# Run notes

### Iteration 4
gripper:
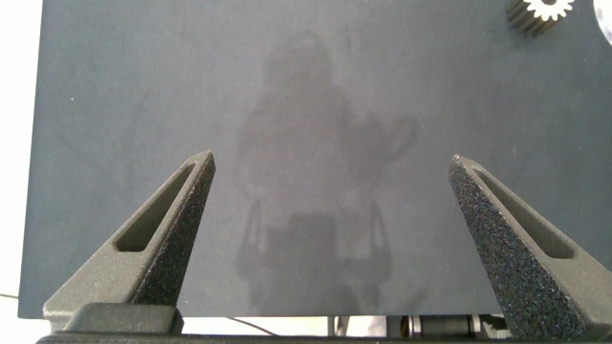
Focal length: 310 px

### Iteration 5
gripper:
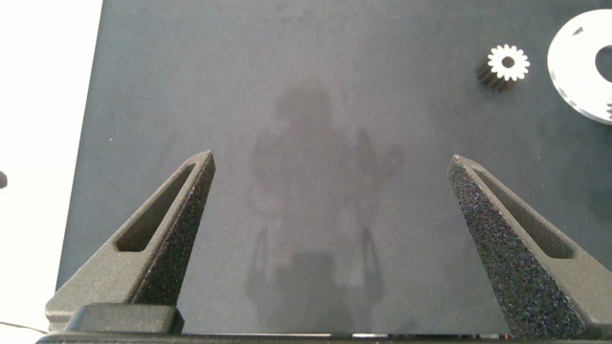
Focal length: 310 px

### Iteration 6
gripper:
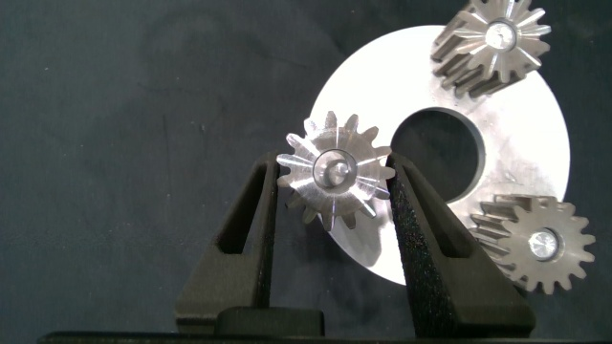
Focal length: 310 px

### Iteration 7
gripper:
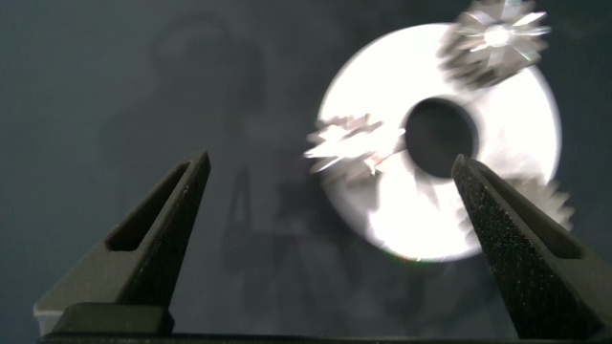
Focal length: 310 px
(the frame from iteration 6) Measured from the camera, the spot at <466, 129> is 168 mm away.
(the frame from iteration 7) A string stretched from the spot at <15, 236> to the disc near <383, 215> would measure 220 mm.
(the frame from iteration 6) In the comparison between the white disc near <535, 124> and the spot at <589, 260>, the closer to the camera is the spot at <589, 260>.
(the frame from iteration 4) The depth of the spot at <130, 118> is 282 mm.
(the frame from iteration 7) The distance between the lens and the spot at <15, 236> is 185 mm.
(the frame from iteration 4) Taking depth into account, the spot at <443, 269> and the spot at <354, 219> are 88 mm apart.
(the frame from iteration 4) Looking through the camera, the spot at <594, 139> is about 278 mm away.
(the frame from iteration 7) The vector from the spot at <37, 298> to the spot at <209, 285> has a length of 104 mm.
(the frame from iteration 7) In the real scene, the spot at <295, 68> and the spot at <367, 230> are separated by 106 mm, point to point.
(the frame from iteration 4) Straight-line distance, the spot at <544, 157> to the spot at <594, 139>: 48 mm.
